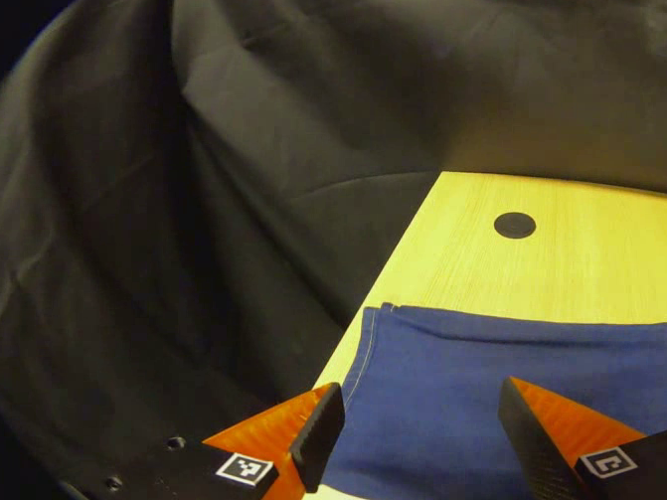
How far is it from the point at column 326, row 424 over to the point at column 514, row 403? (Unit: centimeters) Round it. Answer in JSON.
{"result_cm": 8}

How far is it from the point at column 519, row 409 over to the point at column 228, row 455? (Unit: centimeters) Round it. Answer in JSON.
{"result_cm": 11}

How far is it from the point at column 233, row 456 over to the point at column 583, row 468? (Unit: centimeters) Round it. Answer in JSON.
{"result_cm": 10}

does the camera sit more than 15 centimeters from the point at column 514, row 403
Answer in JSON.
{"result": false}

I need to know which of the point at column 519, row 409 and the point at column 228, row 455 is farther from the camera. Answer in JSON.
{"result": "point at column 519, row 409"}

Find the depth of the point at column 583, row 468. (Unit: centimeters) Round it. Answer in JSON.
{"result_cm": 4}

